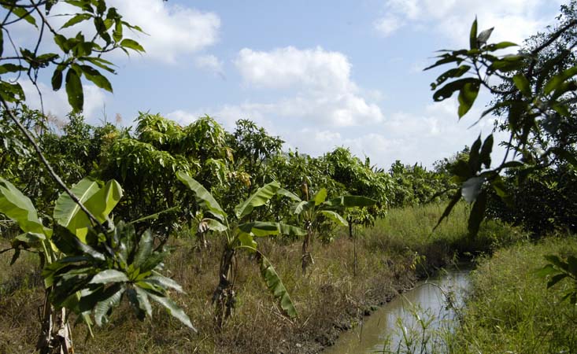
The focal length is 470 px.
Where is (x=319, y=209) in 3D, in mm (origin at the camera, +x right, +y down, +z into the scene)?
(481, 500, 7223)

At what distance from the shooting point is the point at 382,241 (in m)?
11.2

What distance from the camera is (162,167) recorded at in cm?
604

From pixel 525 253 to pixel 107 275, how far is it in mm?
7937

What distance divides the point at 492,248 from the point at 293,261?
548 centimetres

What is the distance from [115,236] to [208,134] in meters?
5.27

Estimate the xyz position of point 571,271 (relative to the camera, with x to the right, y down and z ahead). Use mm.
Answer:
(1244, 418, 2080)

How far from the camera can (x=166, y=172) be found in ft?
20.0

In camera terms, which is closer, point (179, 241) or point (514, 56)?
point (514, 56)

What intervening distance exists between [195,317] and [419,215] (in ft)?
32.9

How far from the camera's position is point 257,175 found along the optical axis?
797 cm

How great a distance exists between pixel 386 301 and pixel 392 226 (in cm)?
512

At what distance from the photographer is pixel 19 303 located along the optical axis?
5.36m

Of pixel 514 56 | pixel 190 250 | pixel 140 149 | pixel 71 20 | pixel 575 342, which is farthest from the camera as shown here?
pixel 190 250

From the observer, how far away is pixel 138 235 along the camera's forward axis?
677cm

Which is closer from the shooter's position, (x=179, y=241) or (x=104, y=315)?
(x=104, y=315)

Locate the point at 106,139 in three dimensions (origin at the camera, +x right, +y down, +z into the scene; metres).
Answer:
(-2.92, -0.60, 7.59)

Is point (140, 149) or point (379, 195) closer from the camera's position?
point (140, 149)

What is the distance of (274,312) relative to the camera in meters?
5.80

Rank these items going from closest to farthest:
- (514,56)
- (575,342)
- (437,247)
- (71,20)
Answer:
(514,56) < (71,20) < (575,342) < (437,247)

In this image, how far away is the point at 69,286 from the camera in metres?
1.50

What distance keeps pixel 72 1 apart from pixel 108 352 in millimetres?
4070

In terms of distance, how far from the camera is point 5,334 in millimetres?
4582
